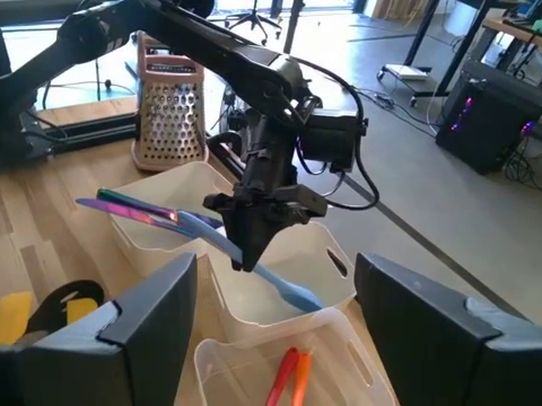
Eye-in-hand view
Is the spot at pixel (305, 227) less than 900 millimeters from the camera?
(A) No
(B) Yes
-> (B) Yes
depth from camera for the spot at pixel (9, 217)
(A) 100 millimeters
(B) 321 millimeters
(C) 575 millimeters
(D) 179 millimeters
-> (C) 575 millimeters
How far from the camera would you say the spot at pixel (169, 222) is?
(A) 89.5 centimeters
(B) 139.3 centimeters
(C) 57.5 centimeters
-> (C) 57.5 centimeters
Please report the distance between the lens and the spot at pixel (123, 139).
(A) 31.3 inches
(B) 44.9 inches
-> (A) 31.3 inches
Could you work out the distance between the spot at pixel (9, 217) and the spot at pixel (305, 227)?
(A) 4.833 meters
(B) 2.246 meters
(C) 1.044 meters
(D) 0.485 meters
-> (D) 0.485 meters
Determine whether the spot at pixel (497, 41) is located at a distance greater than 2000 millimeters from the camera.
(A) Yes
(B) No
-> (A) Yes
